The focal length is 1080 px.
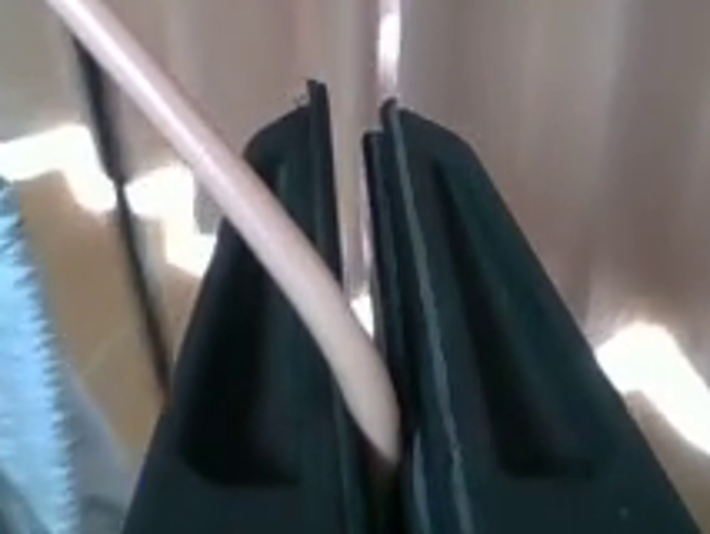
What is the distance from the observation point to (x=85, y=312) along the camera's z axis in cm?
124.8

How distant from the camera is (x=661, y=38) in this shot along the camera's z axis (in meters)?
0.872

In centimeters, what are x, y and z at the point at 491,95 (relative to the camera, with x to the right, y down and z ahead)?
(12.4, -15.7, 99.1)

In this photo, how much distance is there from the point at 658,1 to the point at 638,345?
18.08 inches

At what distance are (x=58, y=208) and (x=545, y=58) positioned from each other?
26.43 inches

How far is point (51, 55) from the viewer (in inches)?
46.43

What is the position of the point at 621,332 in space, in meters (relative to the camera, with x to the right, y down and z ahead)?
(0.284, 0.067, 1.196)

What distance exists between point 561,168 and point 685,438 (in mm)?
314

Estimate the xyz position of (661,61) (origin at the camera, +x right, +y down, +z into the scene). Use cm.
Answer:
(24.8, -16.8, 89.2)

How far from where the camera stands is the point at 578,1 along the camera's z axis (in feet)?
2.867

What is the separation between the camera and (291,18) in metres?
1.002

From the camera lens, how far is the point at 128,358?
1.208 meters

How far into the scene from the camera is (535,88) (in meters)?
0.967

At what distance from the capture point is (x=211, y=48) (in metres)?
1.060

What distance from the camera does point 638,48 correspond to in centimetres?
88.3
